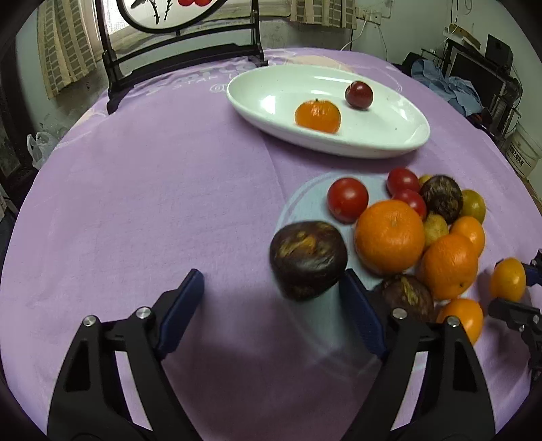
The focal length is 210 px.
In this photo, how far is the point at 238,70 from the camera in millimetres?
340

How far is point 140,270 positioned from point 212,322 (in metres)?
0.061

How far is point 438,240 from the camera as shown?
0.095 metres

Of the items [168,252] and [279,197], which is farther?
[279,197]

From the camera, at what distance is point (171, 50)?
2.245 feet

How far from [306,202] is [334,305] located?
0.076 m

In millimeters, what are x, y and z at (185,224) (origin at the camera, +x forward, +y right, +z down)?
(139, -61, 6)

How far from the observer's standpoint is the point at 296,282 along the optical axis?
0.332ft

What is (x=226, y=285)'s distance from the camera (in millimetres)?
115

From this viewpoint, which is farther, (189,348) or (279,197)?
(279,197)

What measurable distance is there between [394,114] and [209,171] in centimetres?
26.1

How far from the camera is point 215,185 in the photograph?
16.0 cm

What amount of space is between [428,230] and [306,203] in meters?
0.093

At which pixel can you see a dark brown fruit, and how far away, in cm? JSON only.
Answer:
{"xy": [308, 259], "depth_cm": 10.2}

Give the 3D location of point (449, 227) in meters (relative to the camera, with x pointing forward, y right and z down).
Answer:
(0.117, 0.139, 0.009)

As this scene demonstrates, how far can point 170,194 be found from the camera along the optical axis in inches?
6.12

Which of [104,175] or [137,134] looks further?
[137,134]

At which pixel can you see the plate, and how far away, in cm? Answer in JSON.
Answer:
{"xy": [271, 101], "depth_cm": 24.1}

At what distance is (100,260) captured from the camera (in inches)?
4.66
